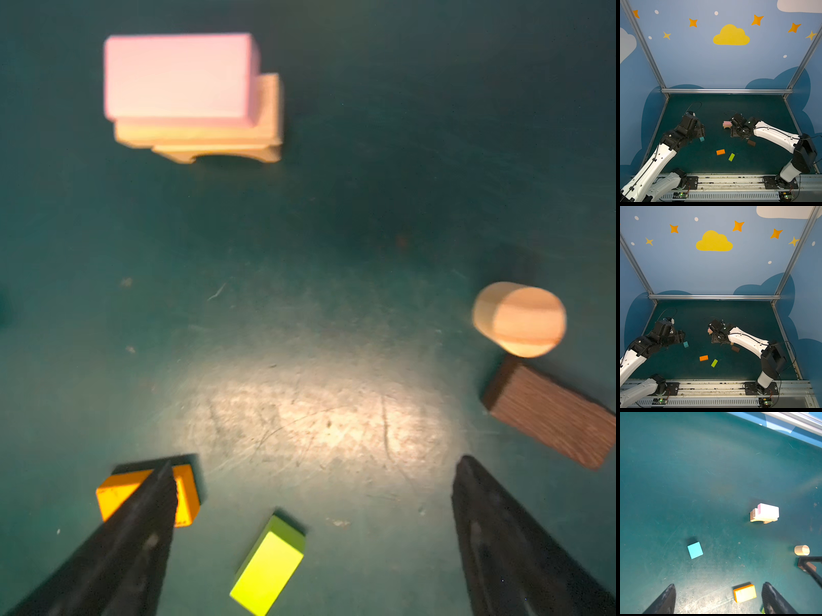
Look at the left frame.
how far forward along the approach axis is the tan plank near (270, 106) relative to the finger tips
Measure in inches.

roughly 4.2 in

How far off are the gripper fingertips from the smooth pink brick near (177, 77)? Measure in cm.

roughly 14.9 cm

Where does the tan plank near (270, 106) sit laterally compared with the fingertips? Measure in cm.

1.3 cm to the left

